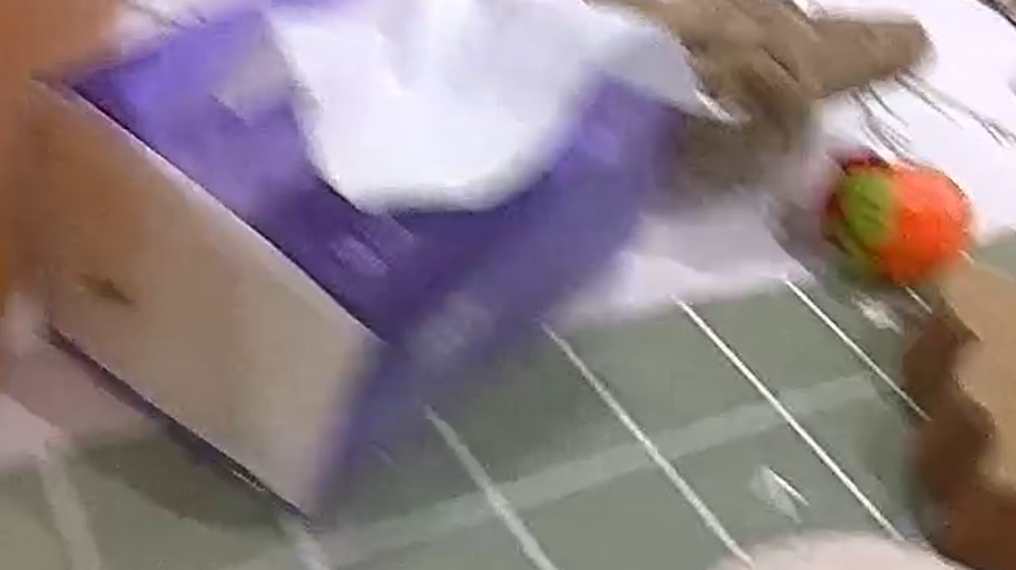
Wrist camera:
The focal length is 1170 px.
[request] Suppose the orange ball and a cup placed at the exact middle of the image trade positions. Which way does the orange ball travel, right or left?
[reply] left
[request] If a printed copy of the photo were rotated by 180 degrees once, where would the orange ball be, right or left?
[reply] left
